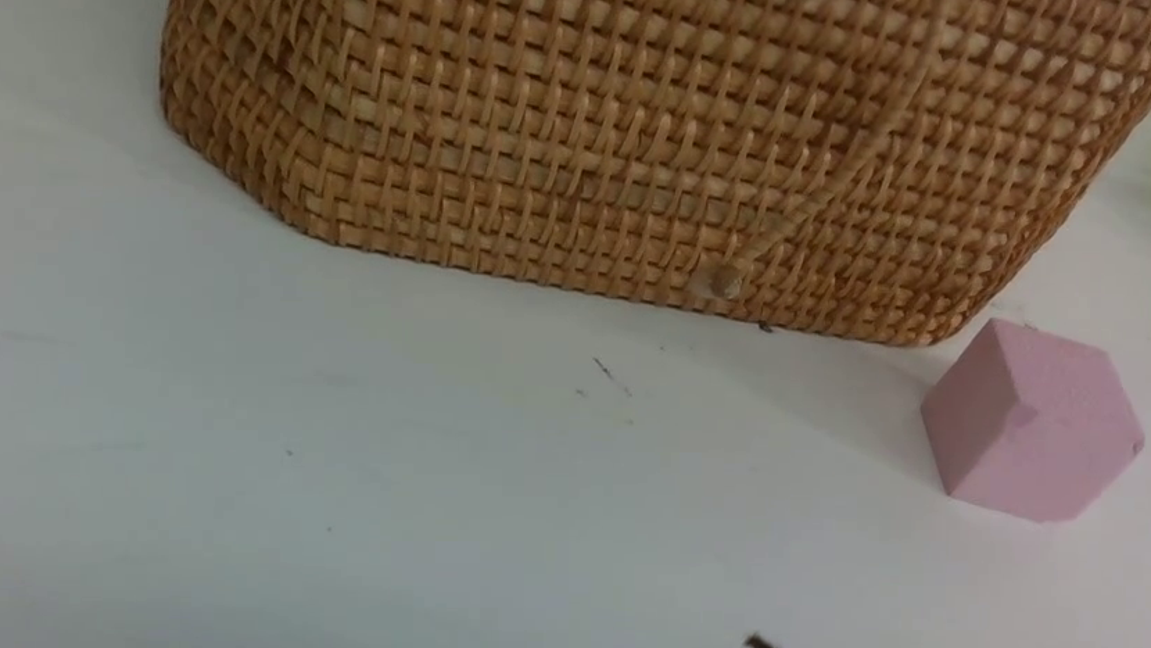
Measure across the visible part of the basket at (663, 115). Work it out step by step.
Actual size ≈ 24.6 cm
Edge pixels: (176, 133), (1128, 133)
Apparent size = 1128 - 176 = 952 px
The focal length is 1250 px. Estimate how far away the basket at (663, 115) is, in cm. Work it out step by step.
Distance = focal length × actual size / apparent size = 1250 × 24.6 / 952 = 32.3 cm
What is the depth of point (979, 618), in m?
0.300
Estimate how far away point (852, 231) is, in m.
0.333
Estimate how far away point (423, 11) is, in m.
0.280
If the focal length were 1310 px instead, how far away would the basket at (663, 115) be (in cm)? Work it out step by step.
Distance = focal length × actual size / apparent size = 1310 × 24.6 / 952 = 33.9 cm
